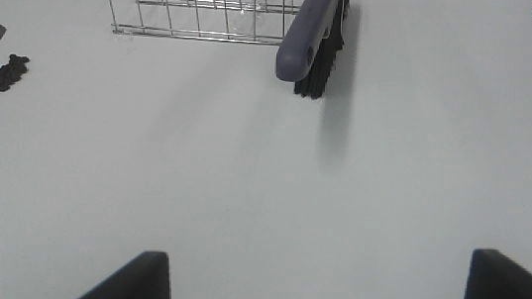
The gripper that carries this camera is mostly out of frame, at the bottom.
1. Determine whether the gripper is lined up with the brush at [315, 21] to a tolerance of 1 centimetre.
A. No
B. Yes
A
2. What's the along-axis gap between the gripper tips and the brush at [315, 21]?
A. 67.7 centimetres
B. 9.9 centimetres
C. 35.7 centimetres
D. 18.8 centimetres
C
